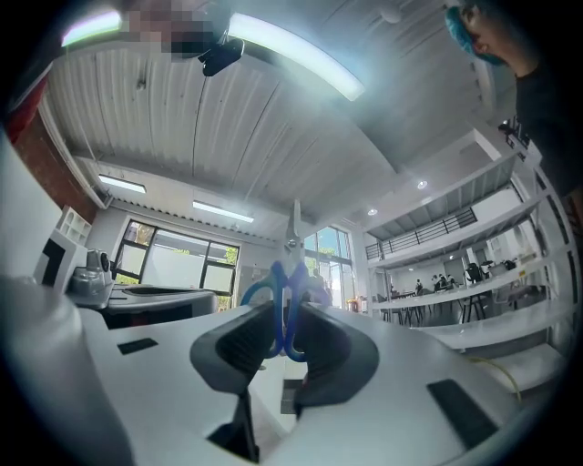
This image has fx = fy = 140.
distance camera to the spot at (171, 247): 130 in
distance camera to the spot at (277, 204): 112 in
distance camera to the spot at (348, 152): 67 in
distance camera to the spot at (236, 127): 56 in
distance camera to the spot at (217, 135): 58 in
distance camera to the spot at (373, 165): 72 in
